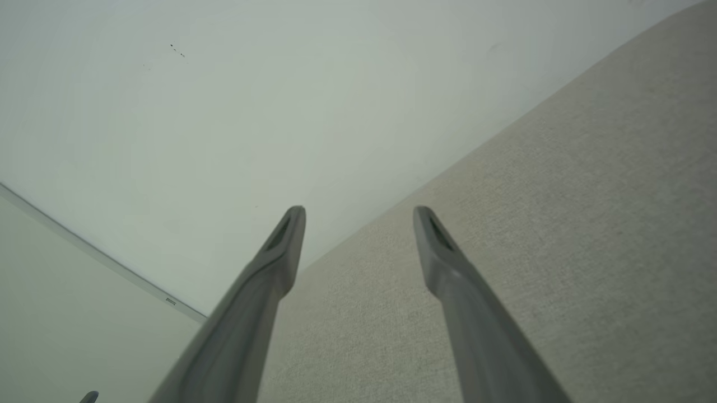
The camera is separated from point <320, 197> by 0.71 meters.
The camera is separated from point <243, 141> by 0.66 meters.
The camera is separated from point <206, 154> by 0.69 meters.
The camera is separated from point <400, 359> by 0.25 meters.
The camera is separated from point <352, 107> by 0.58 meters.
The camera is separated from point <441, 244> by 0.09 meters.
